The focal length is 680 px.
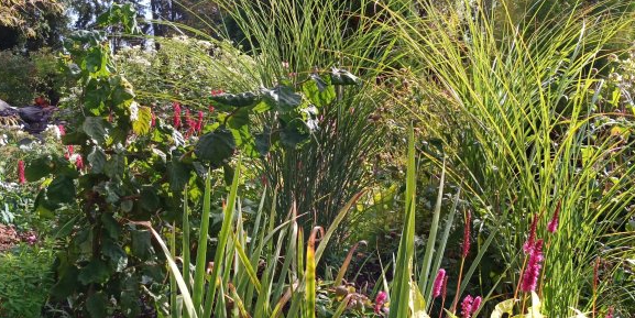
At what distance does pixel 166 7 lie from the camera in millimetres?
27760

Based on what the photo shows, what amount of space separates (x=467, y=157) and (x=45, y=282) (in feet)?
5.34

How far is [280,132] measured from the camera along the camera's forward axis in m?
2.47

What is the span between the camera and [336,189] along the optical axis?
3018mm

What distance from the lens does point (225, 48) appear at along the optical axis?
295cm

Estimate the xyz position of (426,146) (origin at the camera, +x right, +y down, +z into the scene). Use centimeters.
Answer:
(51, -6, 319)

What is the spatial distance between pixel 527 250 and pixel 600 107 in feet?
9.09

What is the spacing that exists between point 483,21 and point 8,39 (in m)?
20.2

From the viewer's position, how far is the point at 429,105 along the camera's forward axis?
329 cm

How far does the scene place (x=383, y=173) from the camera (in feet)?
10.9

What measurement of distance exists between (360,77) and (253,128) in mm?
557

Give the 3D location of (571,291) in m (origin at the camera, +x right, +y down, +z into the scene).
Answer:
(0.80, 0.42, 2.11)

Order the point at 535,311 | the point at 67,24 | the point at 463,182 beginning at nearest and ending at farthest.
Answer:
the point at 535,311
the point at 463,182
the point at 67,24

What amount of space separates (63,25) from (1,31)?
228 cm

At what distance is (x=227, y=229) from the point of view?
1.31 metres

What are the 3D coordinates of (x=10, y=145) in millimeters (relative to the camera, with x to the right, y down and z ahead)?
(-2712, -115, 6233)

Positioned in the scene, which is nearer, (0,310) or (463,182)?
(0,310)

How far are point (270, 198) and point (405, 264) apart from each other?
1645mm

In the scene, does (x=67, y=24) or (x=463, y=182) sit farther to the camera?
(x=67, y=24)

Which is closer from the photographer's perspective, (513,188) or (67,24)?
(513,188)

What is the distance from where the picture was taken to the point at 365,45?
3.15m

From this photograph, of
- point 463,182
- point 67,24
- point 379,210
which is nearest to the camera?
point 463,182

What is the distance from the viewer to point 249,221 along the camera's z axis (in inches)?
115
